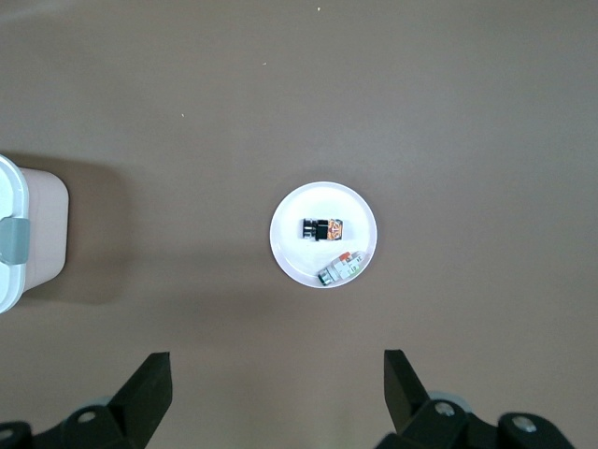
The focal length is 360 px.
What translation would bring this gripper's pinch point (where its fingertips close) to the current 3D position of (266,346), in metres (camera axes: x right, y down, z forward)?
(-0.053, 0.162, 0.502)

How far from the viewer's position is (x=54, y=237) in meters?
0.604

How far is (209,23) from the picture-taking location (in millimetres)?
614

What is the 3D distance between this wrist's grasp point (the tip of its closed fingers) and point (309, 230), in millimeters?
476

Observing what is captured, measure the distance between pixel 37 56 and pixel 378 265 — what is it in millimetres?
703

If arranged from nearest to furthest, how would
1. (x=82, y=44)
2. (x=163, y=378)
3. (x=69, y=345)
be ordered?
(x=163, y=378), (x=82, y=44), (x=69, y=345)

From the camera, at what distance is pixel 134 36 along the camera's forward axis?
0.620 metres

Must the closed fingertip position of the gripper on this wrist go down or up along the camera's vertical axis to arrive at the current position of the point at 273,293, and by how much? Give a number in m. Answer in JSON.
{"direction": "down", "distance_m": 0.062}

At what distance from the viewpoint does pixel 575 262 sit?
0.636 m

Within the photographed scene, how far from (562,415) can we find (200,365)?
67.7 centimetres

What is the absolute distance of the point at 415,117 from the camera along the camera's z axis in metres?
0.620

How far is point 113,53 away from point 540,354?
933 mm

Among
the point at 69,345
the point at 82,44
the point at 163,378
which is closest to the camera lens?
the point at 163,378

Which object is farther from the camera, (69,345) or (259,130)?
(69,345)

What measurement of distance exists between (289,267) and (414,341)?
26.7 centimetres

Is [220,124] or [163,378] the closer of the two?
[163,378]

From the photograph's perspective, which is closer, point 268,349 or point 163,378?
point 163,378

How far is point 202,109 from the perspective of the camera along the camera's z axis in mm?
628

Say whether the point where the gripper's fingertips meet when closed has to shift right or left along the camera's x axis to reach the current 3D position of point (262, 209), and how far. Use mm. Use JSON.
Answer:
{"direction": "left", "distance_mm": 58}

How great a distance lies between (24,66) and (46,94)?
0.058 m

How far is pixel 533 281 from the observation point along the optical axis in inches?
25.25

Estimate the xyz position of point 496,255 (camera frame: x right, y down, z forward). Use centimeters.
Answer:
(34.7, 5.3, 63.9)

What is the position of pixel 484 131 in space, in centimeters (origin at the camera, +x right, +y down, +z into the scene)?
(31.6, -16.3, 61.9)

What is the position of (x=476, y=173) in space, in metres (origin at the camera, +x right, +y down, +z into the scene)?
(0.305, -0.091, 0.626)

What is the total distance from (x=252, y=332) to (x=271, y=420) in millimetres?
175

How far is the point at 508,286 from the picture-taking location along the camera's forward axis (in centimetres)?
64.3

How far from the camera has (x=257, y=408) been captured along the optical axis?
677mm
